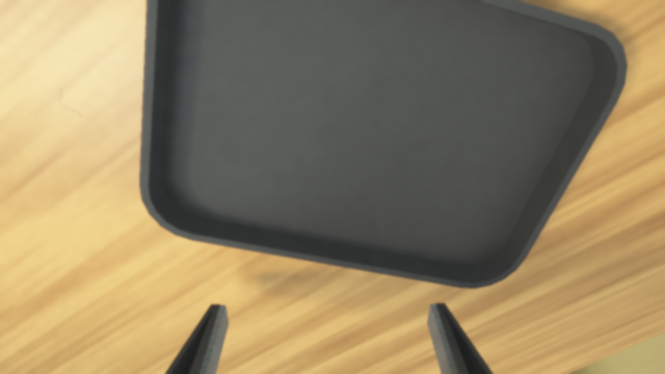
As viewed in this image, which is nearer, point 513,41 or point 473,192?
point 513,41

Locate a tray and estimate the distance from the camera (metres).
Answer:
(371, 128), 0.110 metres

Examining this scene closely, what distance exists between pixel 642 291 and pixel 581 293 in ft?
0.076

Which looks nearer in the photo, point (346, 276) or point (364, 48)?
point (364, 48)

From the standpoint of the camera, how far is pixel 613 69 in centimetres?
9.8

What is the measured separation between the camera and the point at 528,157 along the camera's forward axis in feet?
0.381

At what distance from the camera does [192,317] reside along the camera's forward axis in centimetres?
14.4

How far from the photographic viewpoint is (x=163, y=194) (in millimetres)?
115

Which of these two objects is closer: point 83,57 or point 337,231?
point 83,57

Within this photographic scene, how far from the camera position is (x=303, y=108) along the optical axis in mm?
107

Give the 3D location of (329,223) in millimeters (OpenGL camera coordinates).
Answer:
(-1, -11, -124)

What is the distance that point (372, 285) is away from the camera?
14.0 centimetres

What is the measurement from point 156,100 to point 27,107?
0.129ft

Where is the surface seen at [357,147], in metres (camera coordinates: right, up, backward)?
(0.007, 0.011, -0.113)

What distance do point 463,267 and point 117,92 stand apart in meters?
0.116

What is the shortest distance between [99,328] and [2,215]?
2.01 inches

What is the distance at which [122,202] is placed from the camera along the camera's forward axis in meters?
0.121

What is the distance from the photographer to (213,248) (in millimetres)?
130
